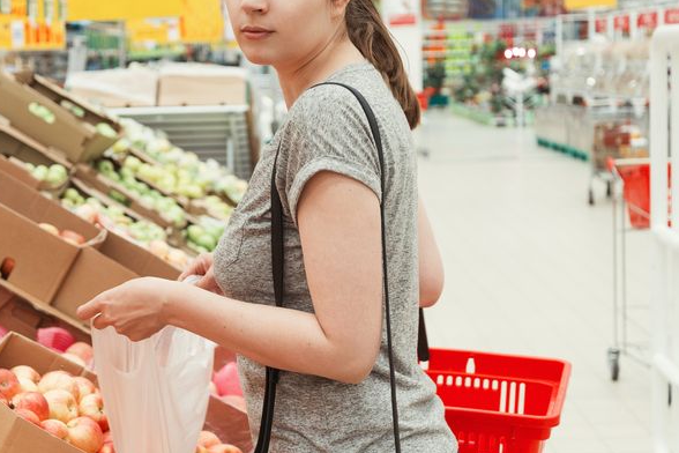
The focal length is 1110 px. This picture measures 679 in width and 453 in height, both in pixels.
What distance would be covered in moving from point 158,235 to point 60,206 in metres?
1.07

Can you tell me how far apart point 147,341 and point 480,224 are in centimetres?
904

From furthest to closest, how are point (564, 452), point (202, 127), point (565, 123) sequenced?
point (565, 123) > point (202, 127) > point (564, 452)

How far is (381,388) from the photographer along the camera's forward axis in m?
1.51

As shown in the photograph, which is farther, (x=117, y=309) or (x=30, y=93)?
(x=30, y=93)

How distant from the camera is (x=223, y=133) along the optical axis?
8.61 m

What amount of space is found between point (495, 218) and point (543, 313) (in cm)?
410

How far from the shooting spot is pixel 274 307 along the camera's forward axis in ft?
4.75

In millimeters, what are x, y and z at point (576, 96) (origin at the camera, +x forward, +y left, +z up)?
(16859, -3561, 1954)

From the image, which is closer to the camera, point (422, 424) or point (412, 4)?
point (422, 424)

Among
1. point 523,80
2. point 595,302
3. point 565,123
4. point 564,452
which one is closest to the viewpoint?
point 564,452

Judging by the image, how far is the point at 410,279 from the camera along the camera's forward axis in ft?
5.08

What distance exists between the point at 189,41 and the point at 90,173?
10.8 metres

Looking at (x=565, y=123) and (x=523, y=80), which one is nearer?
(x=565, y=123)

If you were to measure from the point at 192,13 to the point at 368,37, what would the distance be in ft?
46.5

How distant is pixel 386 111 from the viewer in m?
1.46

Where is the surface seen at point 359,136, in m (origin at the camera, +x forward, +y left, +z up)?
(1.40, -0.03, 0.11)

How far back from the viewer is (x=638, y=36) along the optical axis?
15.1m

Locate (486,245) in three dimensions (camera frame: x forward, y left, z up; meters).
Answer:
(9.55, -1.25, -0.16)

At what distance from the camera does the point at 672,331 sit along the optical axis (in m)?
3.63

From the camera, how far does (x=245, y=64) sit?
15450mm

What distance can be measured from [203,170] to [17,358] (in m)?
4.15

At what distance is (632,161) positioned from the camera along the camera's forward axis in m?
5.61
